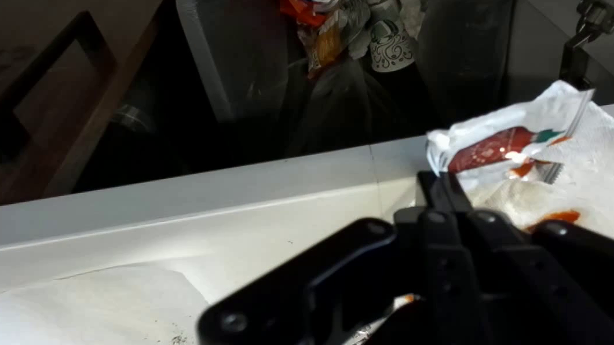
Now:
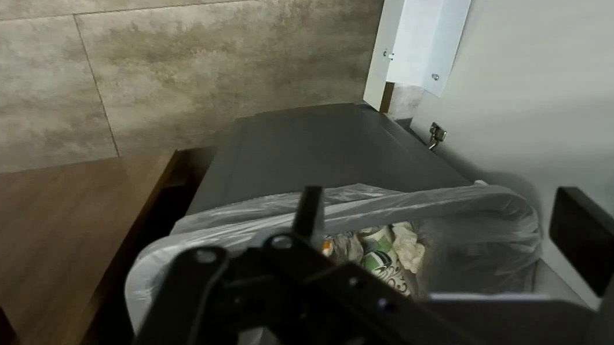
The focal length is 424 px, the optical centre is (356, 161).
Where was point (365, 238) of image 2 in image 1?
[375, 7]
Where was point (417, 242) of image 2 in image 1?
[421, 10]
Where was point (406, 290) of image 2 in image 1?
[412, 59]
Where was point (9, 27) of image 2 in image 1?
out of view
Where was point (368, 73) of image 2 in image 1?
out of view
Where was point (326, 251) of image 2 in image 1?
[339, 15]
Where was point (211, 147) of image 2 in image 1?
out of view
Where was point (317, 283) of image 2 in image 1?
on the gripper
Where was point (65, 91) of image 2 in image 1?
out of view
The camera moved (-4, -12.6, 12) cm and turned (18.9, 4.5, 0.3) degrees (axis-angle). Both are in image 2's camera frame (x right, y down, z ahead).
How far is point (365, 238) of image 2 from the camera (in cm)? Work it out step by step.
Same point in image 1: (375, 7)
Lens distortion: small
With the camera's turn undone = (375, 7) rotated by (-18.9, -4.5, -0.3) degrees = (341, 153)
Disparity in y = 153 - 238 = -85 px
Pixels from centre = 153 - 161 = -8 px
Depth = (focal length · move down - pixels from centre · move ahead) / disparity = (424 · (-12.6) - (-8) · 12) / (-85) = (-5342.4 - (-96)) / (-85) = -5246.4 / (-85) = 61.7 cm
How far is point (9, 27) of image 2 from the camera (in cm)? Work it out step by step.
Same point in image 1: out of view, so can't triangulate
Estimated depth ≈ 71.9 cm
